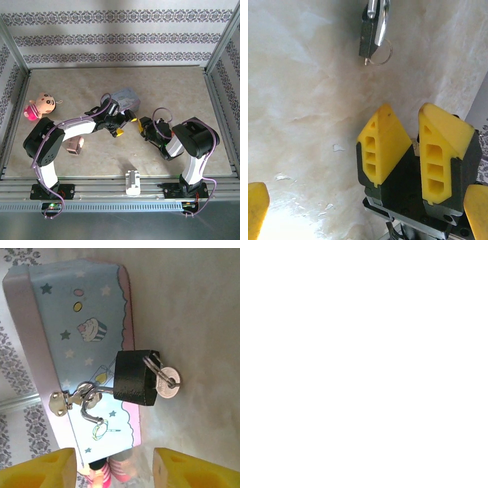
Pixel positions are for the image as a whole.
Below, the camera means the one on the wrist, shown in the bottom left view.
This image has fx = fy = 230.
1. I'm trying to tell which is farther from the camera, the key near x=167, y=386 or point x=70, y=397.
My answer is point x=70, y=397.
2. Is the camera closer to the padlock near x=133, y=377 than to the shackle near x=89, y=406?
Yep.
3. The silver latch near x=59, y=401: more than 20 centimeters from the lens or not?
Nope.
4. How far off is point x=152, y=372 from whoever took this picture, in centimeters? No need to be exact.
It's 13 centimeters away.
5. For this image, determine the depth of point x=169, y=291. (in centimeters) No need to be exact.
Roughly 10 centimeters.
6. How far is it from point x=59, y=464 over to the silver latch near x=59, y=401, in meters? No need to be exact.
That's roughly 0.09 meters.
